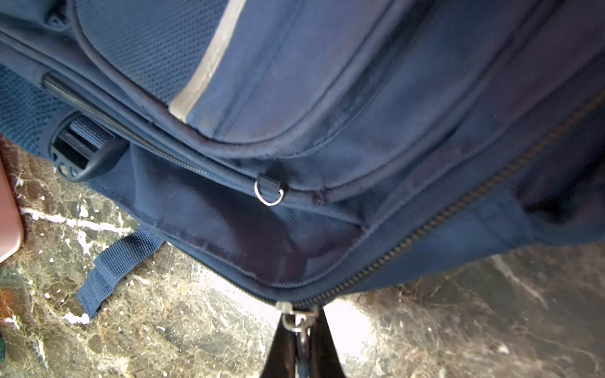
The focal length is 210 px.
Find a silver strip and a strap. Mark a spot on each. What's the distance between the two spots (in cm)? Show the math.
Silver strip: at (183, 103), depth ≈ 8.5 cm
Strap: at (135, 247), depth ≈ 15.7 cm
Gap across the image ≈ 10.3 cm
Depth gap = 15.7 - 8.5 = 7.2 cm
Straight-line distance = √(gap across the image² + depth gap²) = √(10.3² + 7.2²) = 12.6 cm
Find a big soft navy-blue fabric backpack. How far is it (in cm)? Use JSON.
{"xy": [345, 146], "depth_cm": 8.0}
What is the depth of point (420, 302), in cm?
11.0
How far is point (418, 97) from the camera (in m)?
0.072
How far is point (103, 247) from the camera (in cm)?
17.3
